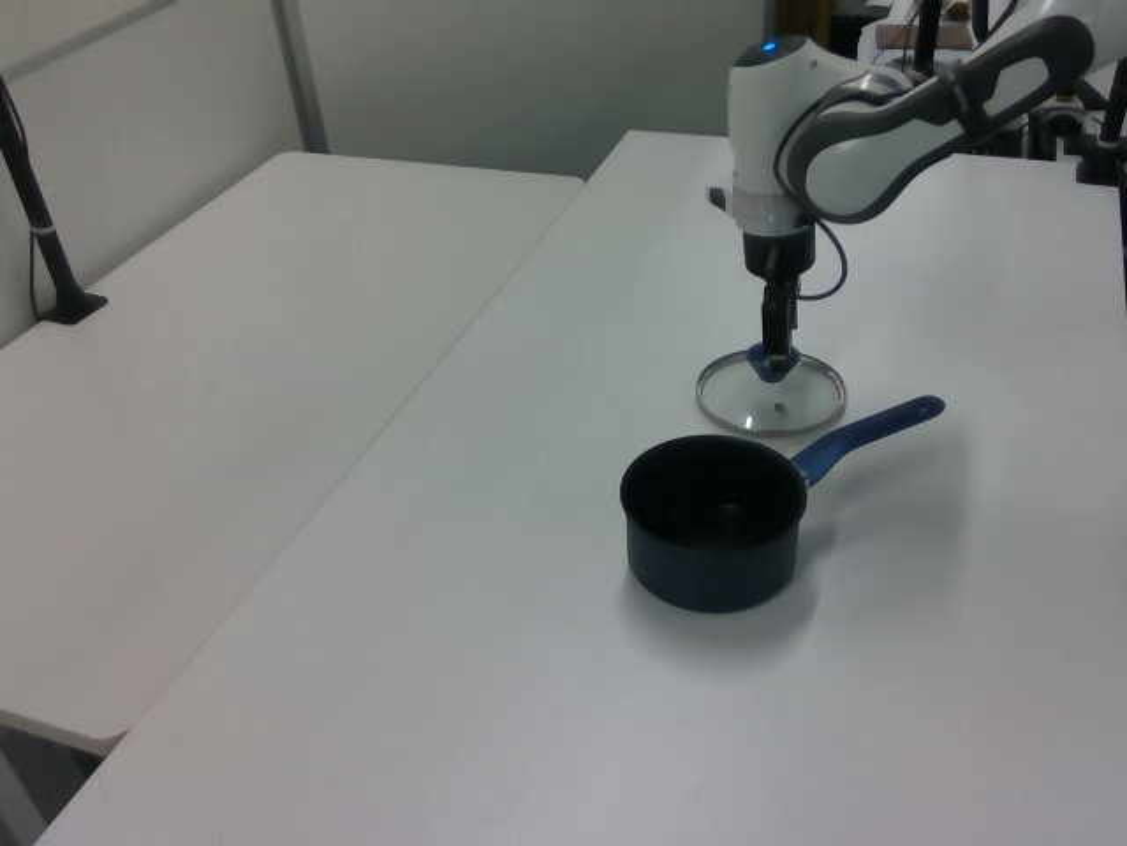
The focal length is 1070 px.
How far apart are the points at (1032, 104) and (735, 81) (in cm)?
26.9
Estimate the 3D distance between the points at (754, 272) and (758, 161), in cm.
13.1
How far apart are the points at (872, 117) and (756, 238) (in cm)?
21.9
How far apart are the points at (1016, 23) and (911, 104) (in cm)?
9.7
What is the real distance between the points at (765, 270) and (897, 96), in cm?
22.0
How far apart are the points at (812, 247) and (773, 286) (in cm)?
5.5
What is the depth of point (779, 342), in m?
1.14
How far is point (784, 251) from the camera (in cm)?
109.9
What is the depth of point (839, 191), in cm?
93.4
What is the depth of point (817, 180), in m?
0.94
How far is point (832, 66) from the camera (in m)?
0.99
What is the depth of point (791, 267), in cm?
111.1
